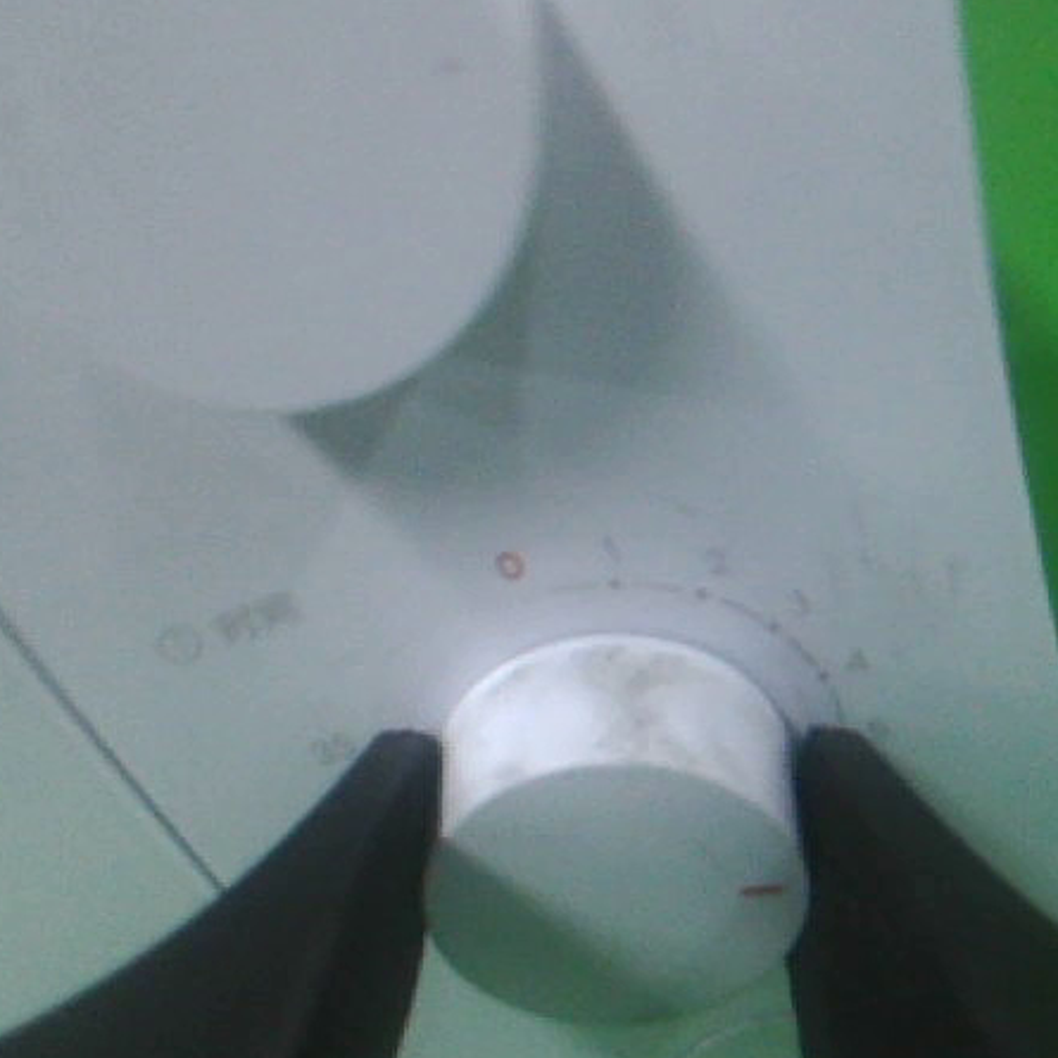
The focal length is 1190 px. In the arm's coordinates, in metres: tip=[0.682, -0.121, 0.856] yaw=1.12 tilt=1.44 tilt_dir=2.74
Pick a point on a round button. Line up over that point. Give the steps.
Round button: pixel (260, 189)
Where the gripper would land: (613, 815)
Gap right in the image ≈ 0.001 m
Gap up in the image ≈ -0.011 m, after correcting for the viewing angle (in raw pixels, the point is above the landing spot)
Image right, in the arm's axes = (cos(yaw), sin(yaw)) = (cos(1.12), sin(1.12)) = (0.436, 0.900)
Image up, in the arm's axes = (-sin(yaw), cos(yaw)) = (-0.900, 0.436)
Move = gap right × image right + gap up × image up = 0.001 × (0.436, 0.900) + (-0.011) × (-0.900, 0.436) = (0.010, -0.004) m
Target = tip + move = (0.682, -0.121) + (0.010, -0.004) = (0.692, -0.125) m
Length of the move = √(0.010² + (-0.004)²) = 0.011 m
Already lined up (within 0.02 m)? 0.011 < 0.02, so yes
